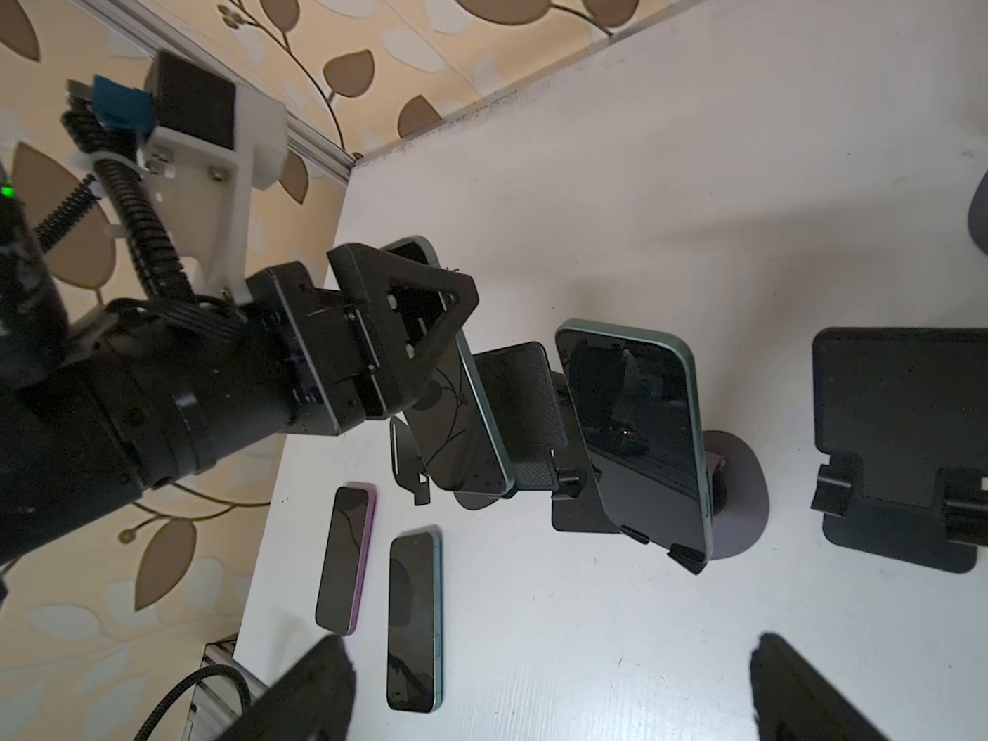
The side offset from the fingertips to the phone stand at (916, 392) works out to 15 centimeters to the right.
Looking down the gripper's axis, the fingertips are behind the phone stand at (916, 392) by 11 centimeters.
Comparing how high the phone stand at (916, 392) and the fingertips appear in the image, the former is higher.
